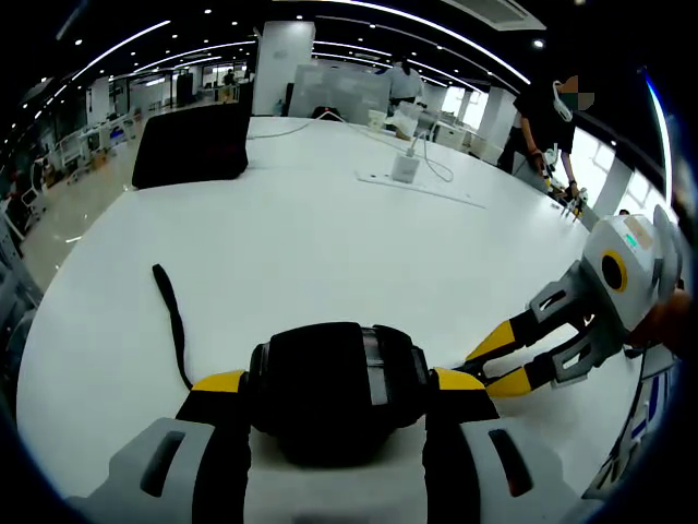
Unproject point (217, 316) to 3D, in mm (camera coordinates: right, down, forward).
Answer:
(-108, 43, 174)

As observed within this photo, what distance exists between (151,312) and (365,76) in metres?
1.266

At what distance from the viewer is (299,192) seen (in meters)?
0.339

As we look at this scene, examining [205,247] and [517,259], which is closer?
[205,247]

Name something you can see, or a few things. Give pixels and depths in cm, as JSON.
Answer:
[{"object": "tape measure", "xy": [336, 382], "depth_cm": 7.5}]

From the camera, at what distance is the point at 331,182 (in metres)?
0.383

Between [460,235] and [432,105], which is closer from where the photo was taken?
[460,235]

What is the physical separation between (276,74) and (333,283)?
550.0 cm

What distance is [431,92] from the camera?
449.9cm

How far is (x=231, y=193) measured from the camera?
31.3 cm

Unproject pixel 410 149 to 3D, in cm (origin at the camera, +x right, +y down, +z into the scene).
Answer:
(13.6, -23.6, 40.6)

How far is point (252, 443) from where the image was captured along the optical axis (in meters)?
0.110

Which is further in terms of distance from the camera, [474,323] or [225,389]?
[474,323]

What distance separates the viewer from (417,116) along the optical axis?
0.743 metres

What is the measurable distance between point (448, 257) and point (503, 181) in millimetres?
830

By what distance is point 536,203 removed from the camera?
0.728m

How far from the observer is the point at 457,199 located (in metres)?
0.450

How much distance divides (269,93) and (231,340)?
550.2cm
